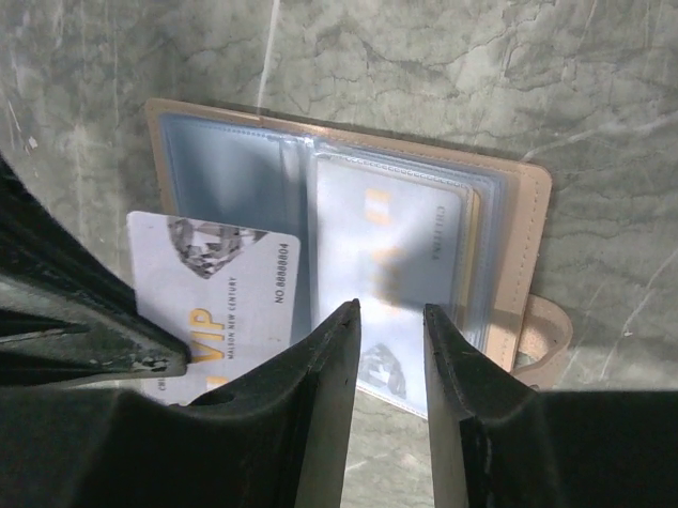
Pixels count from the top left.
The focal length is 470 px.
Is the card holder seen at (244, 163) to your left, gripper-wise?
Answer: Yes.
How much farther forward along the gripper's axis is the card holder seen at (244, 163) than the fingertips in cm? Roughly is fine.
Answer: 5
